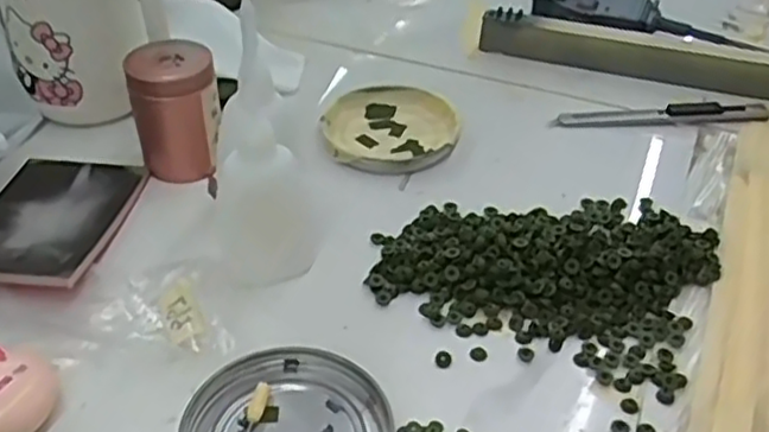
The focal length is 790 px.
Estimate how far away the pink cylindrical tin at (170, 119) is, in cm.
42.5
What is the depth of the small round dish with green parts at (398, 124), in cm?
46.7
